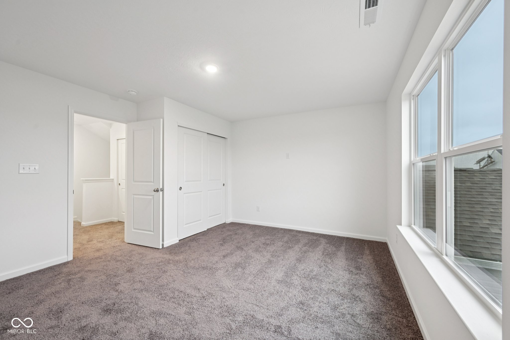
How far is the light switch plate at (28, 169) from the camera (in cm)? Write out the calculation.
Edges: (18, 168), (38, 168)
Physical size ≈ 24.0 cm
Apparent size = 38 − 18 = 20 px
Focal length ≈ 200 px
Depth = focal length × physical size ÷ apparent size = 200 × 24.0 ÷ 20 = 240.0 cm
